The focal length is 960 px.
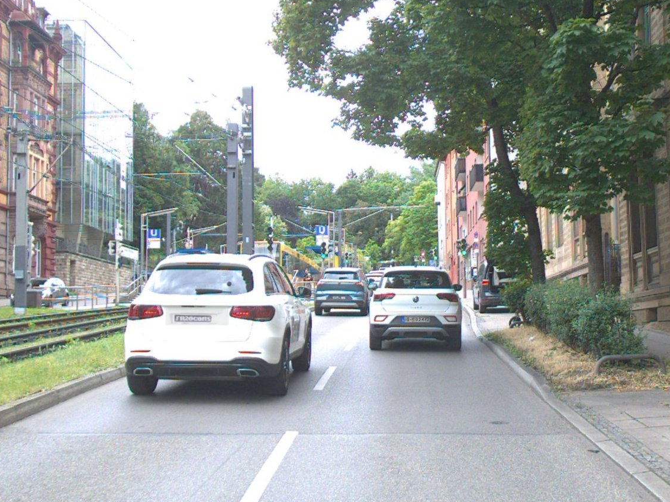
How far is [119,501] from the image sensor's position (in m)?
6.54

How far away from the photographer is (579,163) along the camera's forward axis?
11.9 metres

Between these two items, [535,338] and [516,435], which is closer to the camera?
[516,435]

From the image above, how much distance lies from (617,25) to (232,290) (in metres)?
5.43

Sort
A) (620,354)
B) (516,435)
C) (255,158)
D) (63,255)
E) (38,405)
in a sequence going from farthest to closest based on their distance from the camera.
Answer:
(63,255) > (255,158) > (620,354) > (38,405) > (516,435)

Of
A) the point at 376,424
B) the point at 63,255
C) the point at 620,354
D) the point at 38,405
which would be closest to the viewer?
the point at 376,424

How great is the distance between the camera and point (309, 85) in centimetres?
2067

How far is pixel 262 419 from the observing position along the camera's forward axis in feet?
32.0

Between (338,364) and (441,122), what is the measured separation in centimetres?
977

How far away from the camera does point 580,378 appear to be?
37.7ft

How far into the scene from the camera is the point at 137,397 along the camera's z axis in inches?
429

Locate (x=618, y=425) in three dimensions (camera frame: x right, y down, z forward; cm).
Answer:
(273, 161, 900)

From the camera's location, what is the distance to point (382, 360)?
15.9 meters

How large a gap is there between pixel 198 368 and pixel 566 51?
5.27 m

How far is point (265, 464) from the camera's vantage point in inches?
299

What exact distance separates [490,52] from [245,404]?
6.62 meters

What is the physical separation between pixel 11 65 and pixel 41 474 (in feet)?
184

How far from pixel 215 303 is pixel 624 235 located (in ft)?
50.2

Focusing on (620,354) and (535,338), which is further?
(535,338)

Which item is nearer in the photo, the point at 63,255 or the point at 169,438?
the point at 169,438

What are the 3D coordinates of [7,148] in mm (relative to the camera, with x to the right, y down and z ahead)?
(-19367, -5818, 58860)

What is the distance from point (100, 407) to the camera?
10505 millimetres

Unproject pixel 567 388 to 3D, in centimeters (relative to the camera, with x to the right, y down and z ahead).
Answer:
(280, 159, 1132)
